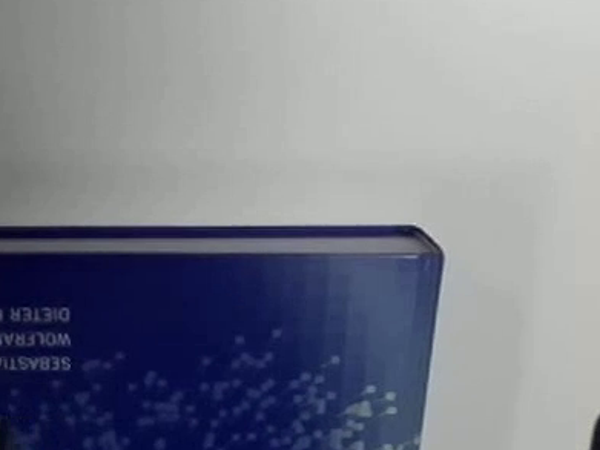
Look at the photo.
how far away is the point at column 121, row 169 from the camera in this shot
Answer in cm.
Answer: about 39.9 centimeters
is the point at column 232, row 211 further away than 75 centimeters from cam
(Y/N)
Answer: N
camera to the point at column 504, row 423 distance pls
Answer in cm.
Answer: about 44.9 centimeters
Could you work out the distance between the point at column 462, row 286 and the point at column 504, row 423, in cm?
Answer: about 6.4 centimeters
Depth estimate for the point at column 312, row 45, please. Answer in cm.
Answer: about 39.7 centimeters
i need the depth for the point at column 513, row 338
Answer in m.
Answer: about 0.439 meters
